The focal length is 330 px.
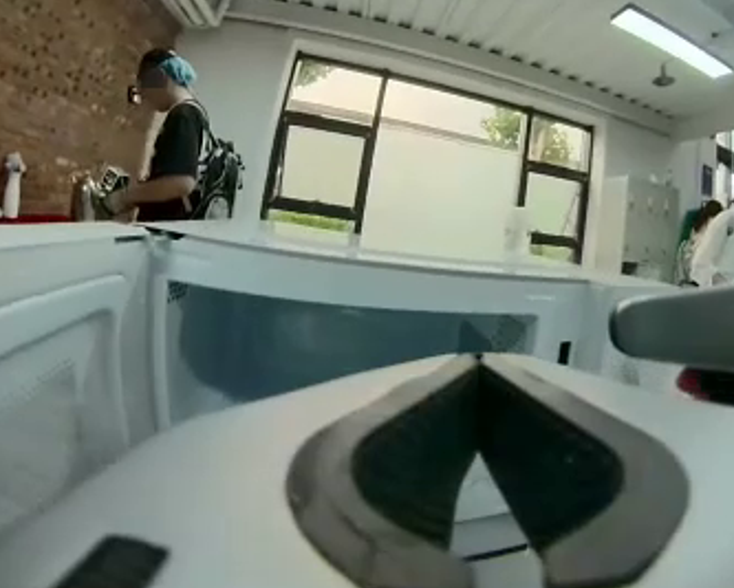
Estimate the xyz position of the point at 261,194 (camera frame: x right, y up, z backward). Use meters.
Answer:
(-0.902, 0.776, -2.755)

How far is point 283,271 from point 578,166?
364.6cm

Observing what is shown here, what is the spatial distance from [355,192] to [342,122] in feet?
2.166

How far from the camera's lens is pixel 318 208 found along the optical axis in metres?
2.967

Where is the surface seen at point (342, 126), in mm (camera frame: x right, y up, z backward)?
(-283, 1472, -2803)

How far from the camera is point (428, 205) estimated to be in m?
2.949

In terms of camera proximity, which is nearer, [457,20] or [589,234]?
[457,20]

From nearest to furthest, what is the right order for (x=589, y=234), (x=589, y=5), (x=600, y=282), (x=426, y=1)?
(x=600, y=282) → (x=589, y=5) → (x=426, y=1) → (x=589, y=234)

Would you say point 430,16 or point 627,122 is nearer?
point 430,16

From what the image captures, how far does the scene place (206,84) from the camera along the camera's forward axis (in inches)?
98.51

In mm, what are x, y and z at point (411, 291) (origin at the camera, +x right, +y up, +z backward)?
(28, 1, -217)

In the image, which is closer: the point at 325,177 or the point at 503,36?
the point at 503,36

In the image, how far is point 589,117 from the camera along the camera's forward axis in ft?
8.373

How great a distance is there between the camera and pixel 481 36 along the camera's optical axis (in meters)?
2.092

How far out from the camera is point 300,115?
277.7 cm

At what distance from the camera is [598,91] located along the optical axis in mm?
2326

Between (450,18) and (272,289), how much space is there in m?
2.836

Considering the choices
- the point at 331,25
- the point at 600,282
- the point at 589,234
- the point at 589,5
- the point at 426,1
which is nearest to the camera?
the point at 600,282

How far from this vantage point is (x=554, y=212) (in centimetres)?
292.3

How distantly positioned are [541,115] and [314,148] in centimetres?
230.0

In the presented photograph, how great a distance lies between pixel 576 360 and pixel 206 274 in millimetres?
269

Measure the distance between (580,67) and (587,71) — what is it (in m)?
0.100

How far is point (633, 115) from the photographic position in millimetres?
2371
